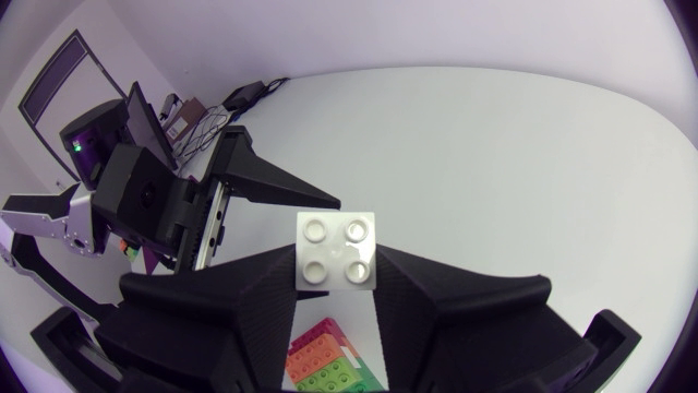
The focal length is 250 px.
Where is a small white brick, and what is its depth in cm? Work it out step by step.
Pixel: (335, 235)
Opposite edges: (335, 212), (335, 289)
Size in pixels = 289 - 212 = 77 px
True size ~ 3.1 cm
Distance from the camera = focal length * true size / size in pixels = 250 * 3.1 / 77 = 10.1 cm
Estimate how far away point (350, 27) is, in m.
0.59
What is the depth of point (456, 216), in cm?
29.5
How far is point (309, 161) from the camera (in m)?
0.51
